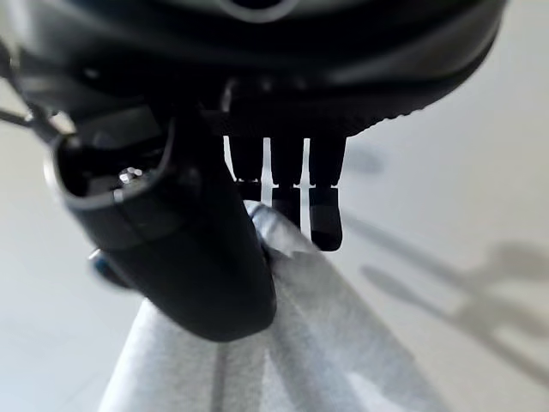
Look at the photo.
Question: Of the two, point (292, 80) and point (139, 348), which is closest to the camera?
Answer: Point (292, 80)

Question: I want to know how far point (147, 361) is from point (206, 399).
Answer: Approximately 22 mm

Question: For this image, determine the depth of point (282, 325).
Answer: Approximately 93 mm

Question: What's the camera's distance to point (147, 361)?
Answer: Approximately 80 mm

Question: What depth would a depth sensor at the camera report for point (380, 392)?
Answer: Approximately 80 mm

Question: What's the spatial distance between point (232, 220) and point (282, 325)?
Answer: Approximately 49 mm

Question: depth from camera for point (232, 220)
Answer: Approximately 68 mm

Question: How far from point (292, 80) is point (139, 348)?
Answer: Approximately 88 mm

